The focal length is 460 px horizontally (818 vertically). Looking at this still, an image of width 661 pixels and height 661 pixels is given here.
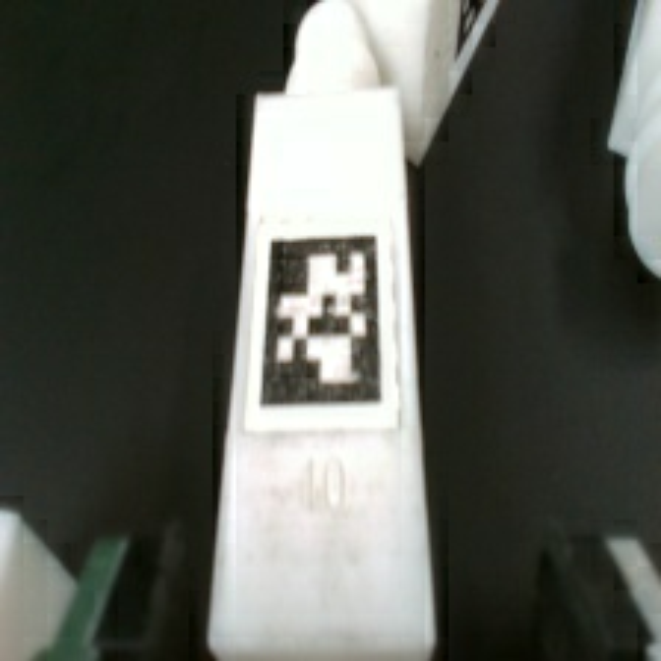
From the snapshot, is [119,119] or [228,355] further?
[119,119]

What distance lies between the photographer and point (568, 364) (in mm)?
105

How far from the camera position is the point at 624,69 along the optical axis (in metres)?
0.127

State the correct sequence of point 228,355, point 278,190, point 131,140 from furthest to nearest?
point 131,140 → point 228,355 → point 278,190

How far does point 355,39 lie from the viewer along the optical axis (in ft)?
0.373

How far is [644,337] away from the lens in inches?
4.17

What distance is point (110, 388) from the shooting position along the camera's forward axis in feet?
0.366

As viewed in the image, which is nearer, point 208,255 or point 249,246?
point 249,246

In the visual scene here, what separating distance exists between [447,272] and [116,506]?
0.082 meters

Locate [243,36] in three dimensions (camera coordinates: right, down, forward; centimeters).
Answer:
(-3.0, -5.3, 15.2)

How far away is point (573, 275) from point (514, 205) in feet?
0.057

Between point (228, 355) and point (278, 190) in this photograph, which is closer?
point (278, 190)

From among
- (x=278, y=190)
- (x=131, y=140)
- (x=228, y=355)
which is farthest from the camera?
(x=131, y=140)

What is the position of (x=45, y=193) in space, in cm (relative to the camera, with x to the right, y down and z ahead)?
(-8.4, -2.1, 13.5)

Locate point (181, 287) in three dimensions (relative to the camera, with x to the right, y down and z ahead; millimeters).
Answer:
(-40, -5, 120)

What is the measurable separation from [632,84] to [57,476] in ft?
0.479

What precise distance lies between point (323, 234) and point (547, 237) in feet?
0.212

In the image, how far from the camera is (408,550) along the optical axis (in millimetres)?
63

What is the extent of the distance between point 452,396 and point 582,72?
0.245 feet

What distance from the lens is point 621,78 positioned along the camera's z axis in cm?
13.4

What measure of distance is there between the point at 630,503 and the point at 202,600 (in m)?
0.086

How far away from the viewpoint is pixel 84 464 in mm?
105

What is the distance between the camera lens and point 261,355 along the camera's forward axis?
76 mm
